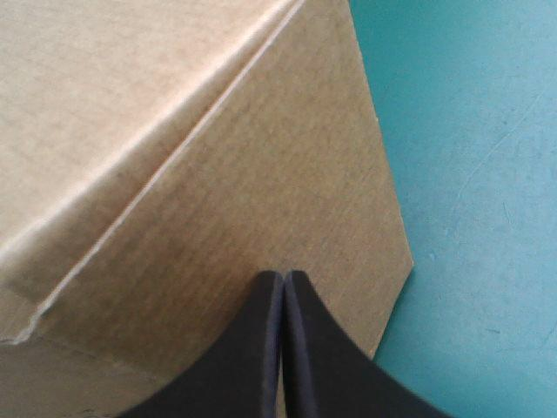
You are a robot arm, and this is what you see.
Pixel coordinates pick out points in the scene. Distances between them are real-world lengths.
What is the direct line distance between the point at column 503, row 51 and the point at column 97, row 298? Answer: Approximately 28.8 centimeters.
Depth of the point at column 77, row 121 from the viewer? Answer: Approximately 8.1 centimeters.
What's the depth to the point at column 473, row 177? Answer: Approximately 25.6 centimeters.
